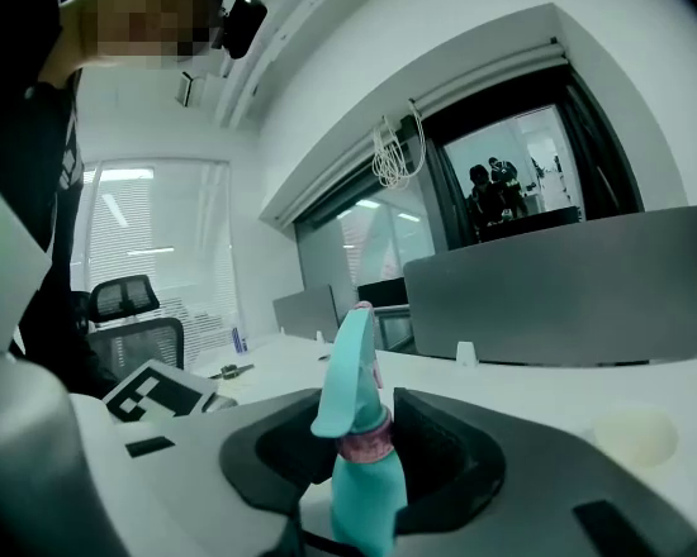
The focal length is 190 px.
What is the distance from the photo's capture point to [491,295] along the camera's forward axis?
0.987 feet

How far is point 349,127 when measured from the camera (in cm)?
81.5

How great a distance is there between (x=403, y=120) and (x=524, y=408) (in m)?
1.12

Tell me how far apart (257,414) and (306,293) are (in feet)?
2.78

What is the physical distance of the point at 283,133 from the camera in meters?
1.22

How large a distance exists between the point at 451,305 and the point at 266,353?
0.80 metres

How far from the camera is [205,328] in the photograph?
125.5 centimetres

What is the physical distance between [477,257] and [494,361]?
0.21 meters

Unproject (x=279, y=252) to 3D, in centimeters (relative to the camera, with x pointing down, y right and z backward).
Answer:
(-23.8, -62.2, -169.6)

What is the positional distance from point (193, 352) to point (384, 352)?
1442 millimetres

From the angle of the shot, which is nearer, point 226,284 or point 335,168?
point 335,168

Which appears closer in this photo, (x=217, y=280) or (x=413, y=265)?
(x=413, y=265)

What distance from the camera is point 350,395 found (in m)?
0.07

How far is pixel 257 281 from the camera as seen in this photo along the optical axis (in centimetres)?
154.7

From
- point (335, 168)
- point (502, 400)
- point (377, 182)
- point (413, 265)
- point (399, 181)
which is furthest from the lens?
point (377, 182)

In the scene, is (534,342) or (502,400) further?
(534,342)

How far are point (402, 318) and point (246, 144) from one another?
2.15m

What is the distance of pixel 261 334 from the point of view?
148.7 cm

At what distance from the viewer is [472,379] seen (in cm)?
28.9

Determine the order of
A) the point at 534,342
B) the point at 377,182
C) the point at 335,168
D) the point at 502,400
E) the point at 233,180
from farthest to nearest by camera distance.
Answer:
the point at 233,180
the point at 377,182
the point at 335,168
the point at 534,342
the point at 502,400

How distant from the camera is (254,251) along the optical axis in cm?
155.5

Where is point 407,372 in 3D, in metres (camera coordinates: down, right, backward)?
(0.212, 0.131, -0.388)

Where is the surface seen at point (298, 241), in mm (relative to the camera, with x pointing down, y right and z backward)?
(-362, -482, -1826)
